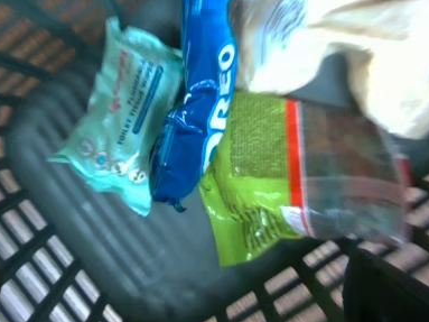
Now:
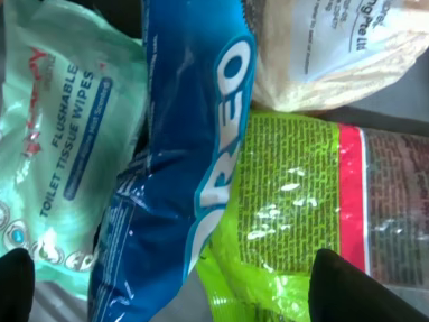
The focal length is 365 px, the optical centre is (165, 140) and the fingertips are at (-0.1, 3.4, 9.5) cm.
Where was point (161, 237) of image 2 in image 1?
[189, 140]
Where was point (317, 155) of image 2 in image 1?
[273, 114]
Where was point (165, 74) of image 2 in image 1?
[195, 57]
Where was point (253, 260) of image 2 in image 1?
[239, 173]
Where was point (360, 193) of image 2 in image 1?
[297, 134]
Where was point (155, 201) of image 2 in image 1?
[187, 120]
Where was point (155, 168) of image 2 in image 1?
[188, 102]
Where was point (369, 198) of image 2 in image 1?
[303, 136]
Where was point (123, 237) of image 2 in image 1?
[171, 138]
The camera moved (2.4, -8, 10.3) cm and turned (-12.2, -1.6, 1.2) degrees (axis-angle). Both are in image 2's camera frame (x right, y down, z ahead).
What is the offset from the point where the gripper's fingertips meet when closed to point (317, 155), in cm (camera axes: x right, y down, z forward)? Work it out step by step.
Same point in image 1: (273, 114)
Lens distortion: small
With the camera's turn undone = (273, 114) rotated by (12.2, 1.6, -1.2) degrees = (287, 30)
Parallax in y = 30 - 155 = -125 px
Pixels from centre = 30 - 140 = -110 px
Depth = (focal length × move down - pixels from centre × move ahead) / parallax = (365 × (-8) - (-110) × 10.3) / (-125) = (-2920 - (-1133)) / (-125) = -1787 / (-125) = 14.3 cm
Right of the camera = (x - centre x) × depth / focal length = (317 - 165) × 14.3 / 365 = 6.0 cm
Down from the camera = (y - centre y) × depth / focal length = (155 - 140) × 14.3 / 365 = 0.6 cm
Offset = (right, down, depth) - fingertips = (6.0, 0.6, 14.3) - (-0.1, 3.4, 9.5) = (6.1, -2.8, 4.8) cm
Between the fingers? no
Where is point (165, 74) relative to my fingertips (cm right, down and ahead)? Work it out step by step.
Same point in image 1: (195, 57)
Lens distortion: small
With the camera's turn undone = (195, 57) rotated by (12.2, 1.6, -1.2) degrees = (205, -31)
Parallax in y = -31 - 74 = -105 px
Pixels from centre = -31 - 140 = -171 px
Depth = (focal length × move down - pixels from centre × move ahead) / parallax = (365 × (-8) - (-171) × 10.3) / (-105) = (-2920 - (-1761.3)) / (-105) = -1158.7 / (-105) = 11.0 cm
Right of the camera = (x - centre x) × depth / focal length = (165 - 165) × 11.0 / 365 = 0.0 cm
Down from the camera = (y - centre y) × depth / focal length = (74 - 140) × 11.0 / 365 = -2.0 cm
Offset = (right, down, depth) - fingertips = (0.0, -2.0, 11.0) - (-0.1, 3.4, 9.5) = (0.1, -5.4, 1.5) cm
Between the fingers? no
